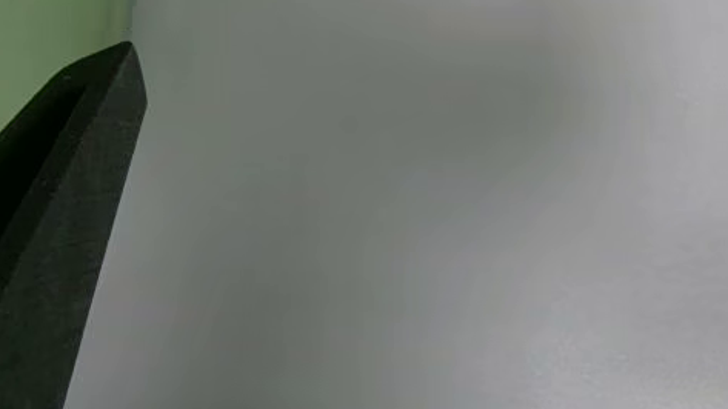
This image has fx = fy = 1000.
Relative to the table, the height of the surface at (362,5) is zero centimetres.
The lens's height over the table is twenty-six centimetres.
